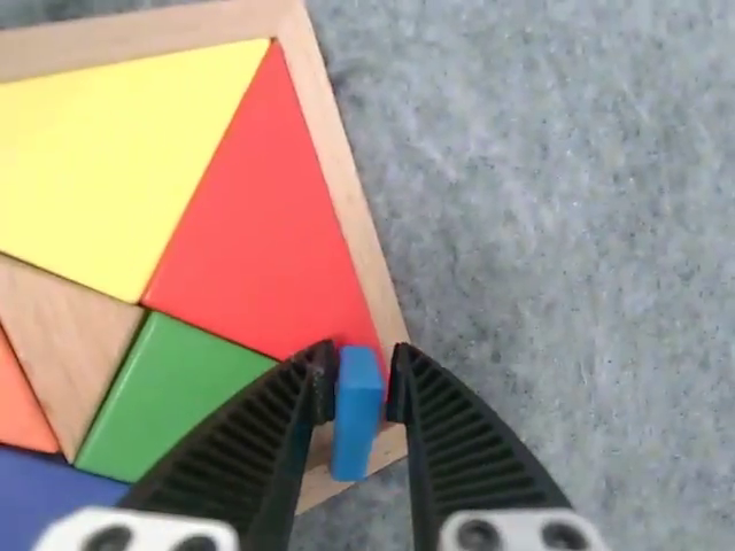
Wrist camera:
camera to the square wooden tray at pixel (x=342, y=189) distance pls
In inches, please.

~5.5 in.

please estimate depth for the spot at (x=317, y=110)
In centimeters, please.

~13.5 cm.

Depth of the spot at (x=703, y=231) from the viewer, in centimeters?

~20.5 cm.

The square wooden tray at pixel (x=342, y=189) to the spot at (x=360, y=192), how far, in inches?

~0.2 in.

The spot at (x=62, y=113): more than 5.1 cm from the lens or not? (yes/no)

Yes.

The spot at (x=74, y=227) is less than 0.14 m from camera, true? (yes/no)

Yes.

